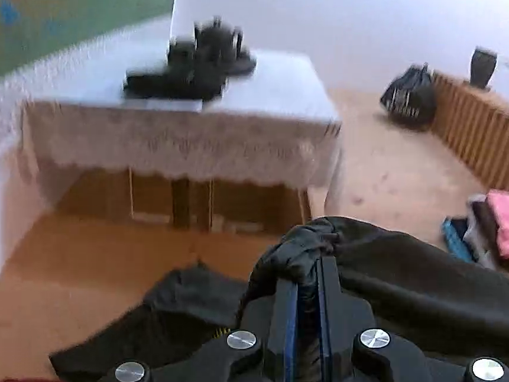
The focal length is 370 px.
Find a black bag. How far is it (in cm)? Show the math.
Position in the image: (408, 97)
Opposite edges: (398, 77), (433, 119)
Apparent size = √((433 - 398)² + (119 - 77)²) = 55 px
True size ≈ 25.3 cm
Depth = focal length × true size / apparent size = 370 × 25.3 / 55 = 170.2 cm
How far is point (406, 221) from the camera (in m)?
0.936
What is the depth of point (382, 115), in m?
1.746
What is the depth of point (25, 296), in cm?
49.5
